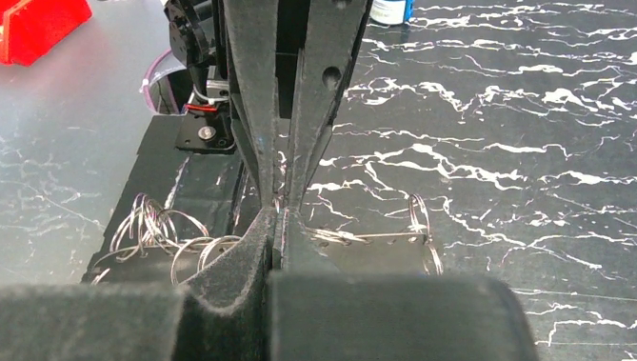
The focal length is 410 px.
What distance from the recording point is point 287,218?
130mm

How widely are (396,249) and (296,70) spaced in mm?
242

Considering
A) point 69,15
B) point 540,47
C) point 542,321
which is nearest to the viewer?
point 542,321

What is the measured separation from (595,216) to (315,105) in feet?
1.143

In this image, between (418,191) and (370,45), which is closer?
(418,191)

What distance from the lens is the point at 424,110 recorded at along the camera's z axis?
19.28 inches

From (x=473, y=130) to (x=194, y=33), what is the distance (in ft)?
1.038

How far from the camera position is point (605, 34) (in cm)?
57.4

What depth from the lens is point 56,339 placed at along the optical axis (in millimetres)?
30

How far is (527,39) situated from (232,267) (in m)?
0.610

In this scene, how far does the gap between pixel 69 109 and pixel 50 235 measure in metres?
0.195

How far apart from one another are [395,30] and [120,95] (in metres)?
0.392

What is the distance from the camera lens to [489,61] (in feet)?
1.788

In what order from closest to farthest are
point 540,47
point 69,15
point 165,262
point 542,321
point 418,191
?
point 542,321 < point 165,262 < point 418,191 < point 540,47 < point 69,15

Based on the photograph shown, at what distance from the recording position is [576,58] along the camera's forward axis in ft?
1.783

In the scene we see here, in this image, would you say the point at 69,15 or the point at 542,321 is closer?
the point at 542,321

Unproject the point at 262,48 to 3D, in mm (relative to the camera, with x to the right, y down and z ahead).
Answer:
(-23, -54, 166)

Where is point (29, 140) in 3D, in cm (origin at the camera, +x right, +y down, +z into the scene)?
(-34.8, -4.8, 47.7)

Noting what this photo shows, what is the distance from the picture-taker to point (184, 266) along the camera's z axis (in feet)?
1.215

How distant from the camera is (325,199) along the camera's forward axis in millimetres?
416

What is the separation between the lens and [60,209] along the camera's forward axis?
0.414 metres

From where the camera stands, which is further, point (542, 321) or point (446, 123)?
point (446, 123)

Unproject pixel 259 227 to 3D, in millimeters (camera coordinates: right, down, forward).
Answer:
(-17, 13, 119)
